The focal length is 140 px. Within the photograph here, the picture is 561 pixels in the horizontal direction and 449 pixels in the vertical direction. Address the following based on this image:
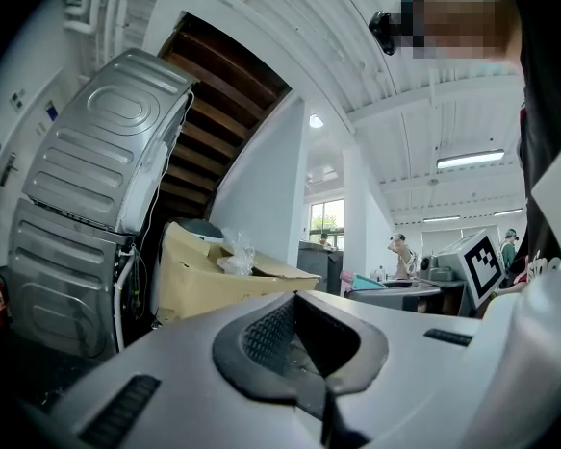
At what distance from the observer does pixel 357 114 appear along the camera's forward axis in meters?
1.344

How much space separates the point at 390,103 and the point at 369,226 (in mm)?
1421

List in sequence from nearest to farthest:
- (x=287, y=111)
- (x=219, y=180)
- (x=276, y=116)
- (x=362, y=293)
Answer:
(x=362, y=293) < (x=287, y=111) < (x=276, y=116) < (x=219, y=180)

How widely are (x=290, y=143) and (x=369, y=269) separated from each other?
57.02 inches

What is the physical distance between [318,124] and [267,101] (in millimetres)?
799

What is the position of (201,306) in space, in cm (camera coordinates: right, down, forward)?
(-20.4, 20.9, 32.3)

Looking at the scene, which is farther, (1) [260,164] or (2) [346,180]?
(2) [346,180]

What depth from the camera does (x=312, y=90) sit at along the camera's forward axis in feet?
3.486

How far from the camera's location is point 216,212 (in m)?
2.068

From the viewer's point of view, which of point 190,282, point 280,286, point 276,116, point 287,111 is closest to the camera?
point 190,282

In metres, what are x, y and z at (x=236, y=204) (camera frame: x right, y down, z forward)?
(-0.503, -0.228, 1.610)

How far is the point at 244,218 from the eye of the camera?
4.459ft

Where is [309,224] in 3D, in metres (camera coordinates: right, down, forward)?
(0.715, 0.000, 3.546)

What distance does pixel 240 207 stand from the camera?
1.511 metres

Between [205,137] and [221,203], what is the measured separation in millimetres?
900

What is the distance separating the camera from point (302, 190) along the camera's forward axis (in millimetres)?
1009

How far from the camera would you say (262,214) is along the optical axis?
116.4 centimetres

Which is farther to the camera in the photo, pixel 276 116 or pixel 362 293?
pixel 276 116

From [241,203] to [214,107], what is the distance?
1.089 metres

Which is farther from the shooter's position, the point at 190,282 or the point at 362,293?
the point at 190,282

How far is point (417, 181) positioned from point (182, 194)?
13.799 feet

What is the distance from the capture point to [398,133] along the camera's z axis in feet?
4.798

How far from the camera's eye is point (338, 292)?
4.739ft
